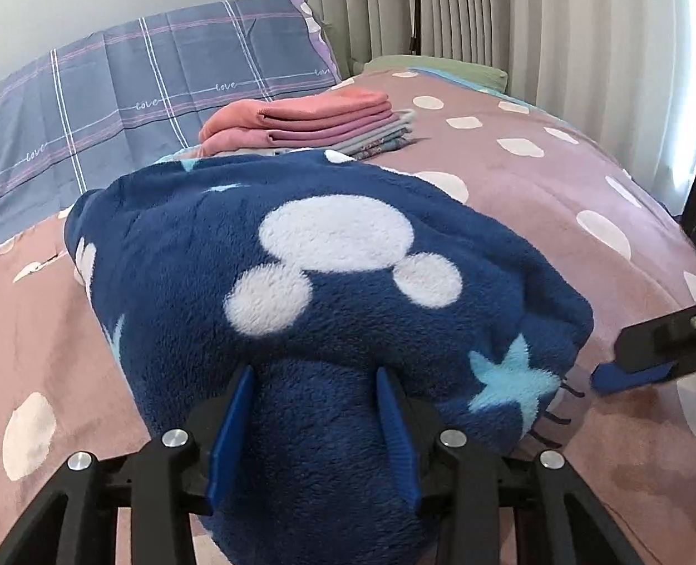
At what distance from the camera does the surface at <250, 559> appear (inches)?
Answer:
Roughly 2.8in
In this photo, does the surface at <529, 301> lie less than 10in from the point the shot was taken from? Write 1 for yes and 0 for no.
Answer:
1
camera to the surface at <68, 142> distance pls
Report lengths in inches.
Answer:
Roughly 24.8in
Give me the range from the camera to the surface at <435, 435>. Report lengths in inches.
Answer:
Roughly 2.8in
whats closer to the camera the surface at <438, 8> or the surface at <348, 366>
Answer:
The surface at <348, 366>
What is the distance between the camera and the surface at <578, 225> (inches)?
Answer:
Roughly 10.3in
